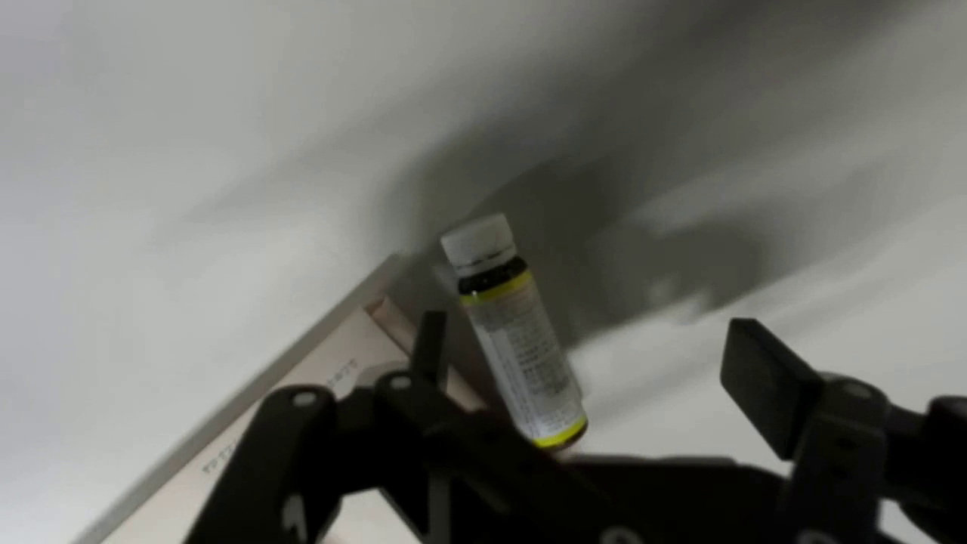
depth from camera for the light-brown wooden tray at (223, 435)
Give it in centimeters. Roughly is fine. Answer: Approximately 20 centimeters.
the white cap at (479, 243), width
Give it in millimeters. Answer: Approximately 21 millimeters.
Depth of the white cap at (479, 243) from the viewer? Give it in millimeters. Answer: Approximately 165 millimeters.
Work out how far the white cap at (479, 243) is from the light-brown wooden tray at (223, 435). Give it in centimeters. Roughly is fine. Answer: Approximately 12 centimeters.
